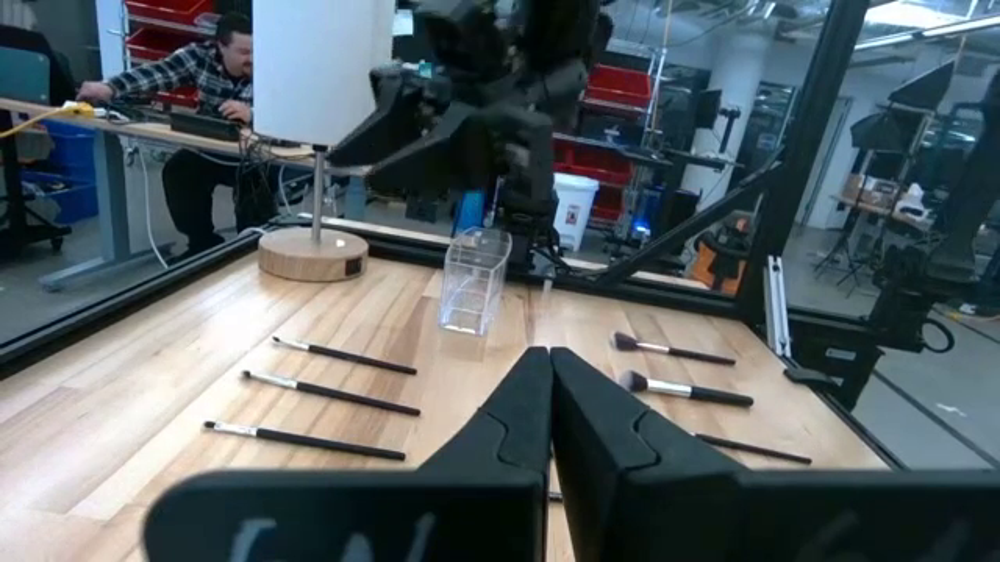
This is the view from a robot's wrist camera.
Input: Tell me whether the hand should shift up or down, as the wrist camera sees it, to point at the silver ferrule at <661, 387>. Reply in plain English.
Output: Go down.
Input: Is the silver ferrule at <661, 387> left or right of the gripper, and by how much? Reply in plain English.
Output: About 5.8 inches to the right, I think.
Input: How far must the end effector move forward until its tips are level with the silver ferrule at <661, 387>? Reply in plain English.
Output: 13.7 inches from the fingertips.
